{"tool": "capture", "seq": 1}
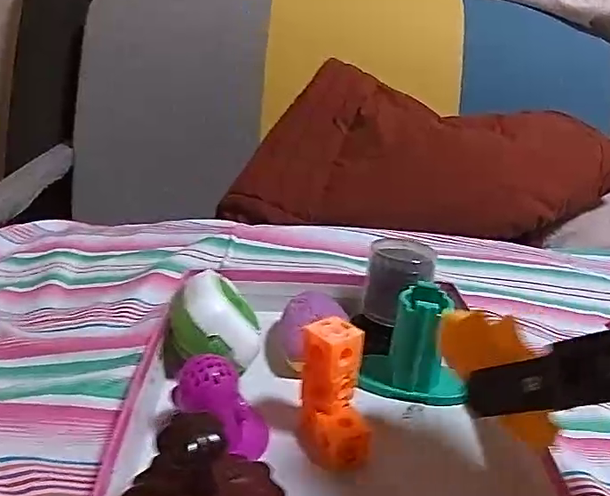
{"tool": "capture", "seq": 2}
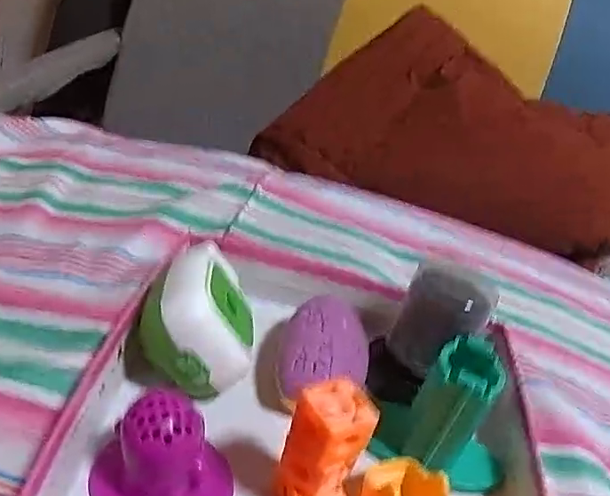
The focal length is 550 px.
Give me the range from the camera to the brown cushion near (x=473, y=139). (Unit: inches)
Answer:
20.8in
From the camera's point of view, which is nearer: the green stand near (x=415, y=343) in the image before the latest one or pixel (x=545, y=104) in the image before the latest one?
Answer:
the green stand near (x=415, y=343) in the image before the latest one
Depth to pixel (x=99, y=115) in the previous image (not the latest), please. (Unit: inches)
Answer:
39.5in
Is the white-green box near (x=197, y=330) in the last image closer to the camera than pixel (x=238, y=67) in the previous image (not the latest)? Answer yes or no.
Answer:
yes
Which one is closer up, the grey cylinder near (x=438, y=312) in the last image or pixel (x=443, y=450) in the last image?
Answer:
pixel (x=443, y=450) in the last image
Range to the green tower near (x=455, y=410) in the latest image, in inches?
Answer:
7.7in
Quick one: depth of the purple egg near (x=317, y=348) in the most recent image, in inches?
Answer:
9.3in
